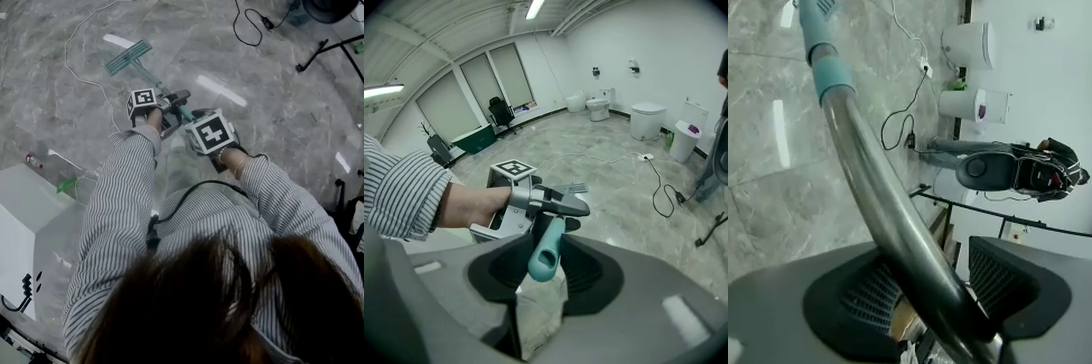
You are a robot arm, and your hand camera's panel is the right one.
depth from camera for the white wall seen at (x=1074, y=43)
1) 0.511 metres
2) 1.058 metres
2)

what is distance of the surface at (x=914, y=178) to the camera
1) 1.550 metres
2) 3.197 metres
1)

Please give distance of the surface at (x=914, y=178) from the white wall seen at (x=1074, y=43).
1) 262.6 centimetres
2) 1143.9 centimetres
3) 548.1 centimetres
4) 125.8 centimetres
1)

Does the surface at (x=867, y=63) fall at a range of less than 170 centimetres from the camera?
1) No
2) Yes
2)

